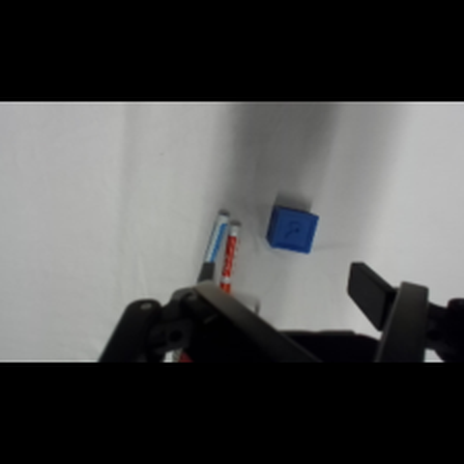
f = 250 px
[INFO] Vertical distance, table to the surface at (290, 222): 5.4 centimeters.
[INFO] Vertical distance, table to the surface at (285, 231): 5.4 centimeters.
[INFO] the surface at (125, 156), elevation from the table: 0.0 centimeters.
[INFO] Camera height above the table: 38.5 centimeters.
